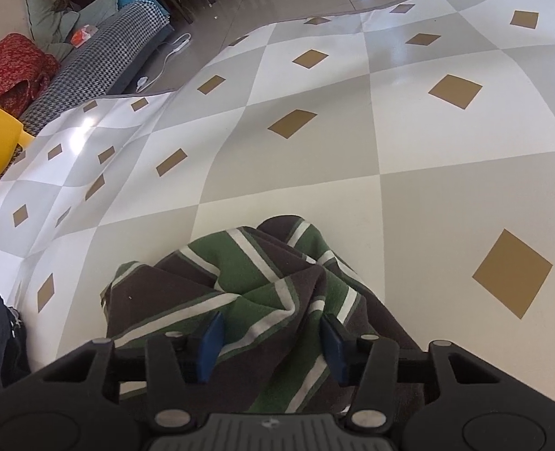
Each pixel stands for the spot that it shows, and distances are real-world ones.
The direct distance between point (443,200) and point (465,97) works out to 125 mm.
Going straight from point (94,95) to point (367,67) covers 1266 mm.
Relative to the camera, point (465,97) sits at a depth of 262 mm.
